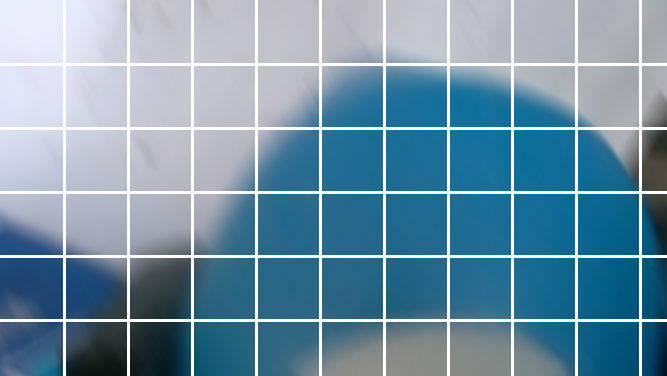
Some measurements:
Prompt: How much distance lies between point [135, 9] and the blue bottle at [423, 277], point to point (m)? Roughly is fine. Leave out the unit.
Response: 0.33

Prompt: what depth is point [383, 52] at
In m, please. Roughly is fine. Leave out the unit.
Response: 0.36

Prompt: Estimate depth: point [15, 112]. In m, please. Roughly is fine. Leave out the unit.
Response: 0.37

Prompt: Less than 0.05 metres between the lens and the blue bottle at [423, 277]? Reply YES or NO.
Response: NO.

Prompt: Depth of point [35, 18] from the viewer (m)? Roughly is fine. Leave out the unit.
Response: 0.36

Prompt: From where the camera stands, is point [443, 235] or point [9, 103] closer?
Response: point [443, 235]

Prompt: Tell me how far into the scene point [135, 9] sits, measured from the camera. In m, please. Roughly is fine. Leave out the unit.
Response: 0.36

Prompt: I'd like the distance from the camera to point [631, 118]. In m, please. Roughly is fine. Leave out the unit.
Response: 0.37

